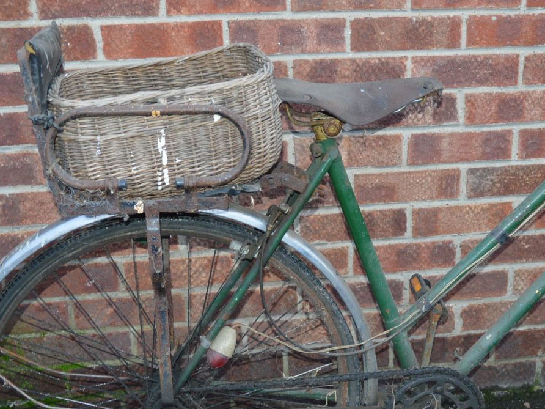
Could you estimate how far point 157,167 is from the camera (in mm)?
2312

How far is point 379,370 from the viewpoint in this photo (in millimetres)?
2705

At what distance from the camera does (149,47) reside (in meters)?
2.82

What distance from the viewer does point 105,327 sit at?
3.10m

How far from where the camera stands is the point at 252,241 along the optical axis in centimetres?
255

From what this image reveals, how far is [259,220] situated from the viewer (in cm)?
254

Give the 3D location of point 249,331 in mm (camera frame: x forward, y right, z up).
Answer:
(2988, -71, -400)

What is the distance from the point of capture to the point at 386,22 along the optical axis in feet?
9.30

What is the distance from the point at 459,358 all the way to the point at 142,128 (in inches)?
48.3

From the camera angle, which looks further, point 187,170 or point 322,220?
point 322,220

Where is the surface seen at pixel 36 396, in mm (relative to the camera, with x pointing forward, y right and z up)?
(3110, -747, -616)

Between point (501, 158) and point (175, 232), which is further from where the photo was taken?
point (501, 158)

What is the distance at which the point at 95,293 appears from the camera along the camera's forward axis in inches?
121

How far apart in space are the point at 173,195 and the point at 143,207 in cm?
8

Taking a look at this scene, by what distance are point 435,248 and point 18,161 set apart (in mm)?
1331

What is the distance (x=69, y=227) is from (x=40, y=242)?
83mm

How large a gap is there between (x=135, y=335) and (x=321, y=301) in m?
0.81

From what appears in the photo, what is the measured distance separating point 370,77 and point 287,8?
33 centimetres

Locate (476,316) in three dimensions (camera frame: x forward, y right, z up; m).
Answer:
(3.16, 0.70, -0.39)

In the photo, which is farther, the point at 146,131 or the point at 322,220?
the point at 322,220

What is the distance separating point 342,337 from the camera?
103 inches
